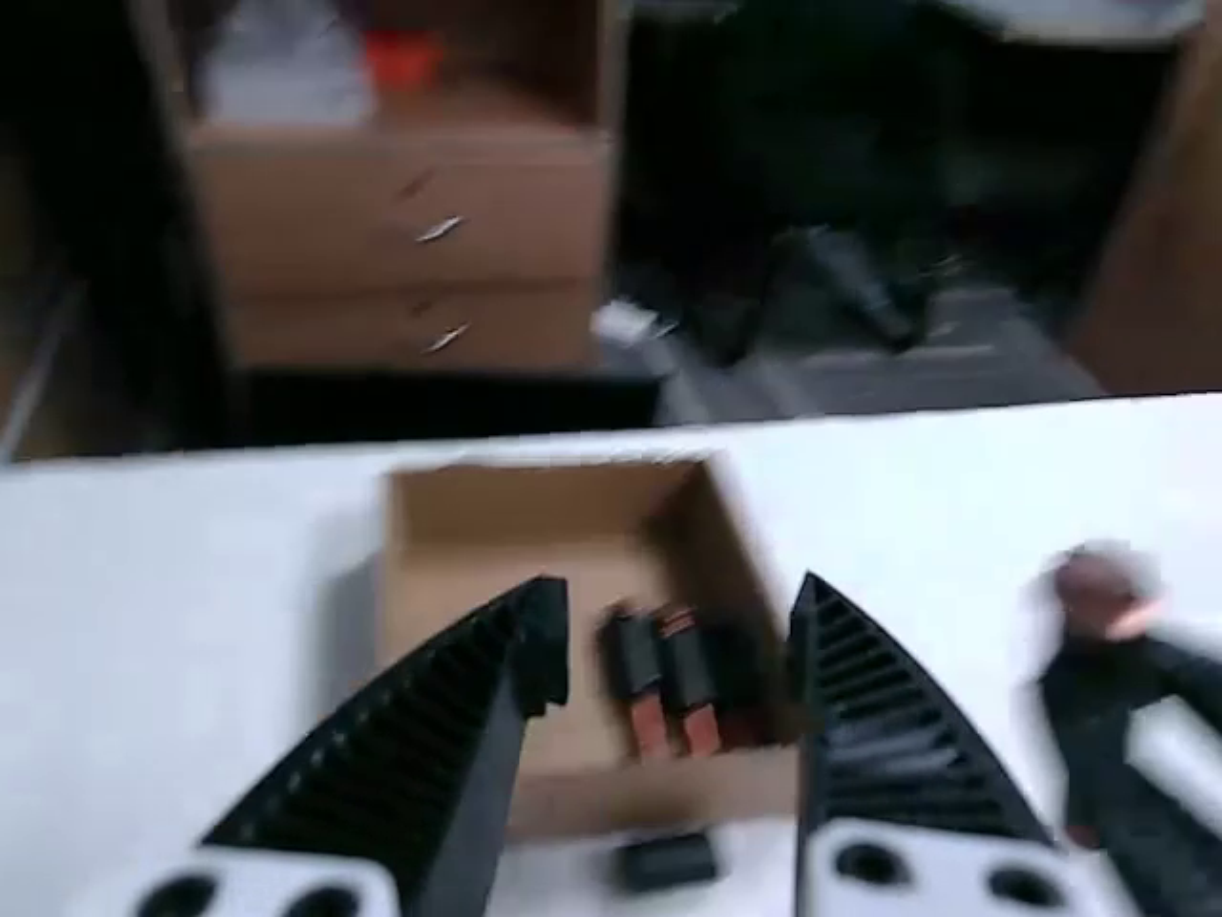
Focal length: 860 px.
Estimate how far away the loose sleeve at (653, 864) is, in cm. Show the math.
Real size ≈ 3.6 cm
Edges: (613, 871), (715, 854)
Apparent size = sqrt((715 - 613)^2 + (871 - 854)^2) = 103 px
Distance from the camera = focal length * real size / apparent size = 860 * 3.6 / 103 = 30.1 cm
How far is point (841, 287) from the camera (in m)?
2.223
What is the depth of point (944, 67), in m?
1.852
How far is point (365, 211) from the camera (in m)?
1.226
